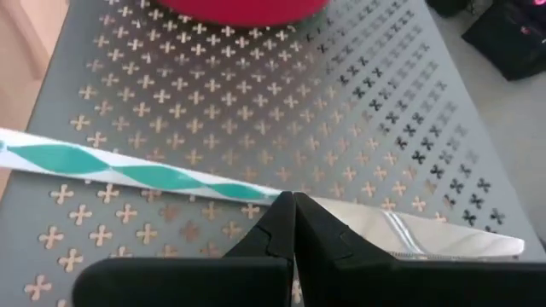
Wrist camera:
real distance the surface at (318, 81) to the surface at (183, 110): 7.4 cm
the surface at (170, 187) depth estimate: 11.3 cm
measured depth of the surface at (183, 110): 13.1 cm
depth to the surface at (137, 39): 14.5 cm
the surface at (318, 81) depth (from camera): 15.4 cm
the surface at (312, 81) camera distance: 15.3 cm
